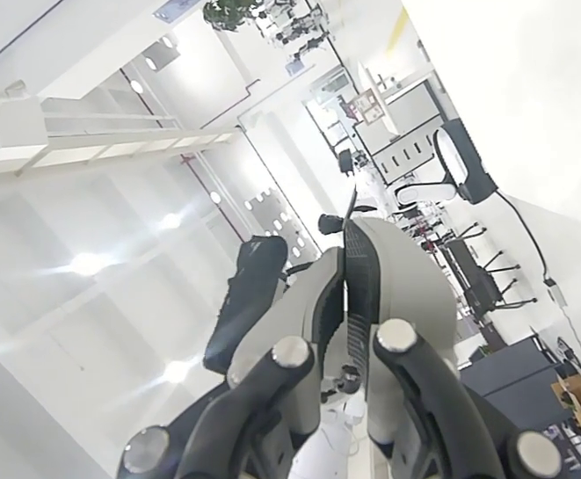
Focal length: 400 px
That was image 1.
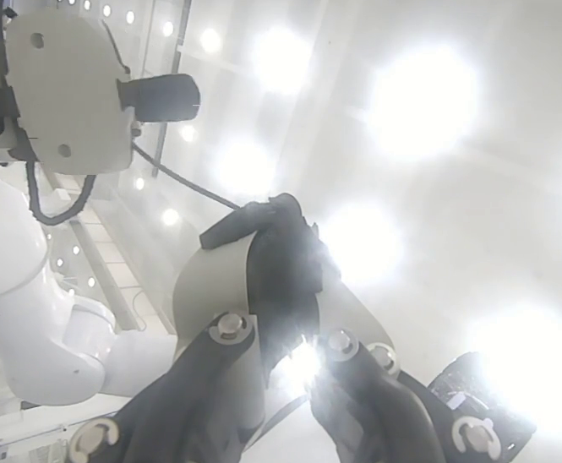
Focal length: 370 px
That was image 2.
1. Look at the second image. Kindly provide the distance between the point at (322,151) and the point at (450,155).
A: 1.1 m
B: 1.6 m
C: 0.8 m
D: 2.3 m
B
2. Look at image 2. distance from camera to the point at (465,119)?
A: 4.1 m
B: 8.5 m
A
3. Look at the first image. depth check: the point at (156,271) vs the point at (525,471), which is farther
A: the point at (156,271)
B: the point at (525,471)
A
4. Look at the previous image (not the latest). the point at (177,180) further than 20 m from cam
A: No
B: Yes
A
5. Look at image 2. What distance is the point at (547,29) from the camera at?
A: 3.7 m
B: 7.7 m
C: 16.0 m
A
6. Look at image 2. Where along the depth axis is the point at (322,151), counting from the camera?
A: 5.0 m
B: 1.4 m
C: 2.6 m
A
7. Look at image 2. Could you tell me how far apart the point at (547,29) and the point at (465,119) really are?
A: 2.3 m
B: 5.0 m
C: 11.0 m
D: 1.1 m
D
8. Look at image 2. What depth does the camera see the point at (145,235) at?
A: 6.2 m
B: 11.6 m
A
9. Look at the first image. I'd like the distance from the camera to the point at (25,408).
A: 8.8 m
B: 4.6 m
B
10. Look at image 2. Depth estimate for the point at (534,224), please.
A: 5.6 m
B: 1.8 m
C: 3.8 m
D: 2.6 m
C
